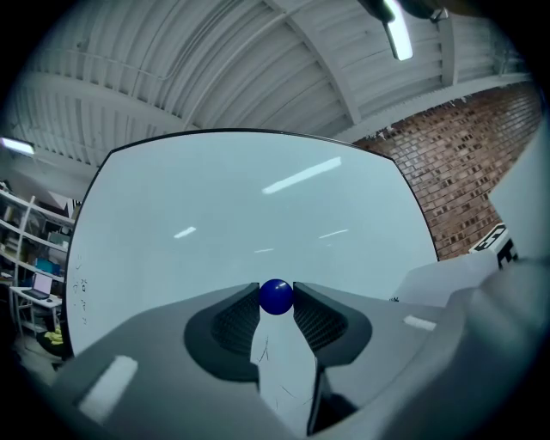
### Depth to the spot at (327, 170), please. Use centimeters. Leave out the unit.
34.6

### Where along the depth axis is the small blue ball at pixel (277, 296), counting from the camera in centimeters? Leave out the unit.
9.9

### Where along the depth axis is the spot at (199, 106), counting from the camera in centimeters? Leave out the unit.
114.4

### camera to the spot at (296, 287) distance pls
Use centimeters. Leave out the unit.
10.0

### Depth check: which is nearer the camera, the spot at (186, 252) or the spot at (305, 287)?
spot at (305, 287)

